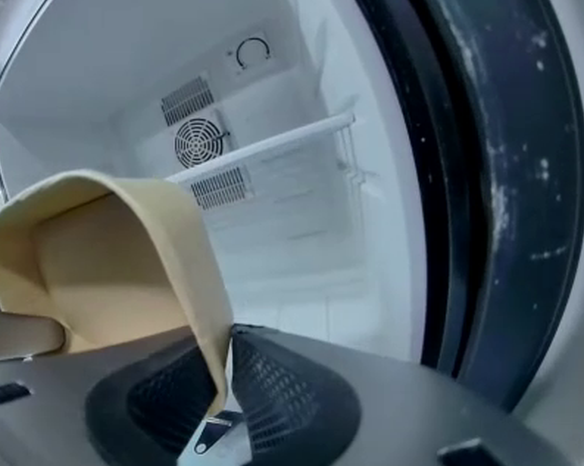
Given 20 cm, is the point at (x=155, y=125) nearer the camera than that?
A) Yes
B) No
B
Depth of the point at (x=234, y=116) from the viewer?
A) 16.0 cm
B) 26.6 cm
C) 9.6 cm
B
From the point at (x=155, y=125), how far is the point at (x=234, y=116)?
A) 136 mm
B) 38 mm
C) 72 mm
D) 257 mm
A
